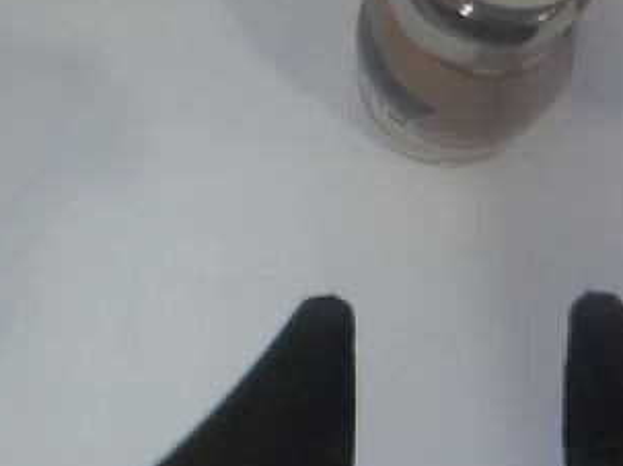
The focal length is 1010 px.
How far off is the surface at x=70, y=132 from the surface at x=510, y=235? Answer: 5.6 in
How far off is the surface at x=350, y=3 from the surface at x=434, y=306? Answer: 4.0 in
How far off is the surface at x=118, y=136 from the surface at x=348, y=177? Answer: 2.9 in
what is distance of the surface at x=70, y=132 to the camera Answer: 13.0 in
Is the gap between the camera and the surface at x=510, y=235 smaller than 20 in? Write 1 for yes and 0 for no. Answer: 1
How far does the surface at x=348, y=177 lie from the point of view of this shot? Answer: 12.8 in
